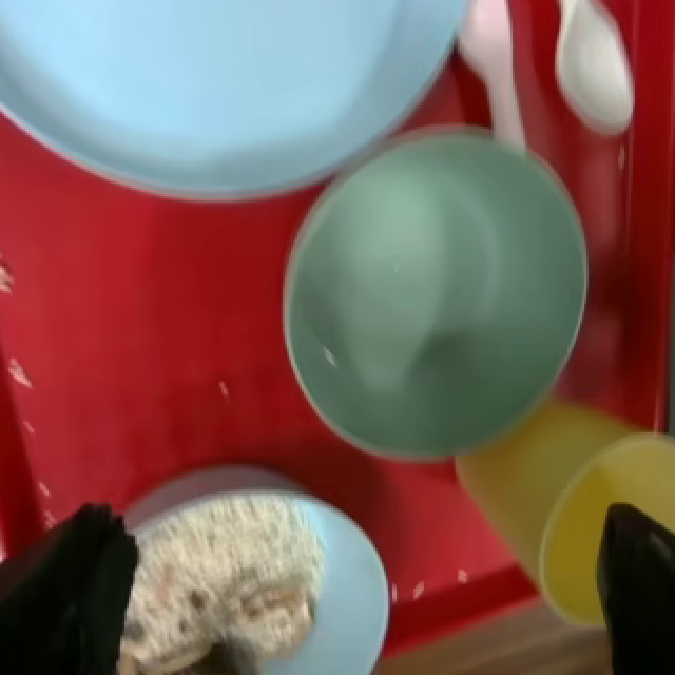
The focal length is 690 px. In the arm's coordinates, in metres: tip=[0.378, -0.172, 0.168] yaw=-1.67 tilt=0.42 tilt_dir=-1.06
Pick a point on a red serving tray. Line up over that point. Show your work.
Red serving tray: pixel (133, 323)
Where the gripper would land: (201, 288)
Offset right in the picture ≈ -0.025 m
Offset up in the picture ≈ -0.012 m
Picture right, in the arm's axes = (cos(yaw), sin(yaw)) = (cos(-1.67), sin(-1.67)) = (-0.099, -0.995)
Picture up, in the arm's axes = (-sin(yaw), cos(yaw)) = (0.995, -0.099)
Move = offset right * picture right + offset up * picture up = -0.025 * (-0.099, -0.995) + (-0.012) * (0.995, -0.099) = (-0.009, 0.026) m
Target = tip + move = (0.378, -0.172) + (-0.009, 0.026) = (0.369, -0.146) m
Distance to move = sqrt((-0.009)^2 + 0.026^2) = 0.028 m
Already lined up (within 0.02 m)? 0.028 >= 0.02, so no
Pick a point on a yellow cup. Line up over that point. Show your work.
Yellow cup: pixel (579, 463)
Where the gripper would land: (201, 288)
Offset right in the picture ≈ 0.117 m
Offset up in the picture ≈ -0.053 m
Picture right, in the arm's axes = (cos(yaw), sin(yaw)) = (cos(-1.67), sin(-1.67)) = (-0.099, -0.995)
Picture up, in the arm's axes = (-sin(yaw), cos(yaw)) = (0.995, -0.099)
Move = offset right * picture right + offset up * picture up = 0.117 * (-0.099, -0.995) + (-0.053) * (0.995, -0.099) = (-0.064, -0.111) m
Target = tip + move = (0.378, -0.172) + (-0.064, -0.111) = (0.314, -0.283) m
Distance to move = sqrt((-0.064)^2 + (-0.111)^2) = 0.128 m
Already lined up (within 0.02 m)? 0.128 >= 0.02, so no
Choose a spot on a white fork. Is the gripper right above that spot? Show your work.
White fork: pixel (484, 39)
Where the gripper would land: (201, 288)
Offset right in the picture ≈ 0.111 m
Offset up in the picture ≈ 0.095 m
Picture right, in the arm's axes = (cos(yaw), sin(yaw)) = (cos(-1.67), sin(-1.67)) = (-0.099, -0.995)
Picture up, in the arm's axes = (-sin(yaw), cos(yaw)) = (0.995, -0.099)
Move = offset right * picture right + offset up * picture up = 0.111 * (-0.099, -0.995) + 0.095 * (0.995, -0.099) = (0.084, -0.120) m
Target = tip + move = (0.378, -0.172) + (0.084, -0.120) = (0.462, -0.292) m
Distance to move = sqrt(0.084^2 + (-0.120)^2) = 0.146 m
Lined up (within 0.02 m)? 0.146 >= 0.02, so no
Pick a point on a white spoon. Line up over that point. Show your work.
White spoon: pixel (591, 55)
Where the gripper would land: (201, 288)
Offset right in the picture ≈ 0.162 m
Offset up in the picture ≈ 0.092 m
Picture right, in the arm's axes = (cos(yaw), sin(yaw)) = (cos(-1.67), sin(-1.67)) = (-0.099, -0.995)
Picture up, in the arm's axes = (-sin(yaw), cos(yaw)) = (0.995, -0.099)
Move = offset right * picture right + offset up * picture up = 0.162 * (-0.099, -0.995) + 0.092 * (0.995, -0.099) = (0.076, -0.170) m
Target = tip + move = (0.378, -0.172) + (0.076, -0.170) = (0.454, -0.342) m
Distance to move = sqrt(0.076^2 + (-0.170)^2) = 0.186 m
Already lined up (within 0.02 m)? 0.186 >= 0.02, so no
